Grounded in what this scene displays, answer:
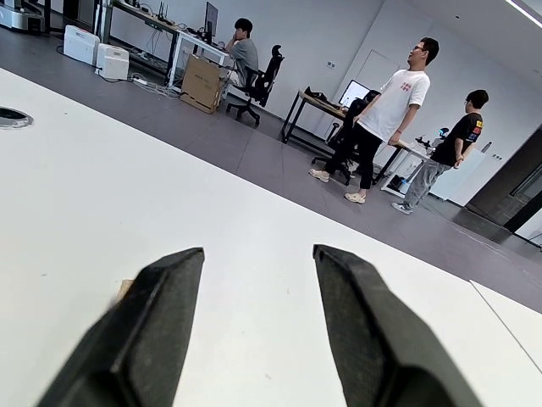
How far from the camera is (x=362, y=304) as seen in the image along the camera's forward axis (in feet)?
0.203

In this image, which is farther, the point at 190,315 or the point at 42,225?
the point at 42,225

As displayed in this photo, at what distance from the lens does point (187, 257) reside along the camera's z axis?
86 millimetres

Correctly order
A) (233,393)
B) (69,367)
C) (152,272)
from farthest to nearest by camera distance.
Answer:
(233,393) → (152,272) → (69,367)

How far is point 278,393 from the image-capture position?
0.168m

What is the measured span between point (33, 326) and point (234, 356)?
0.117 metres

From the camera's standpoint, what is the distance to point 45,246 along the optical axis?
0.181 m

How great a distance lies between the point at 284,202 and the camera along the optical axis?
37.7 centimetres

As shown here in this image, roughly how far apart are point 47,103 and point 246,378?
40.0cm

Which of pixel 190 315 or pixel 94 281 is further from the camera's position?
pixel 94 281

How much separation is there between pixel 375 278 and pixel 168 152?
34.7 cm

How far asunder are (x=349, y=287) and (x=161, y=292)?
0.049 metres

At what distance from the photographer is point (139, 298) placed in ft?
0.208

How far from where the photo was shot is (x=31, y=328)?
0.462ft

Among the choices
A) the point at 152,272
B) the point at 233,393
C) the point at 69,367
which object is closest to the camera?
the point at 69,367

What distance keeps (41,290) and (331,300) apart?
0.585 feet

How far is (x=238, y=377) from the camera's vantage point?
0.166m

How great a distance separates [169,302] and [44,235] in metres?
0.182

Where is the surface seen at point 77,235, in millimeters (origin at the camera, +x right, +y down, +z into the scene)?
(-148, 11, 199)

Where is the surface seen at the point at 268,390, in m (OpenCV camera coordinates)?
(-0.001, 0.109, 0.167)

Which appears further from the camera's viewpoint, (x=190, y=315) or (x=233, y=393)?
(x=233, y=393)

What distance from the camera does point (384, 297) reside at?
6.3 cm

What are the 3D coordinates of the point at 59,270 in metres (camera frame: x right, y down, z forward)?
(-0.140, 0.032, 0.173)
